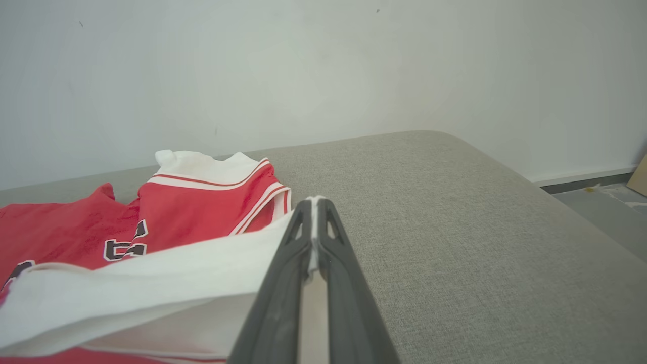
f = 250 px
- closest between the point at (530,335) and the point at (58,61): The point at (530,335).
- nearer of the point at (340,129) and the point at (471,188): The point at (471,188).
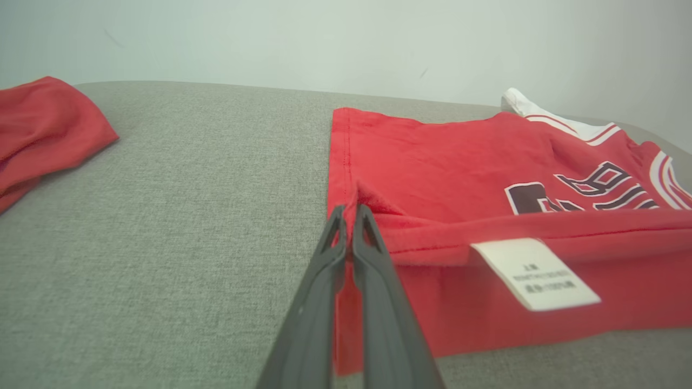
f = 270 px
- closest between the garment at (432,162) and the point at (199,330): The point at (199,330).
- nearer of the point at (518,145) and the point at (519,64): The point at (518,145).
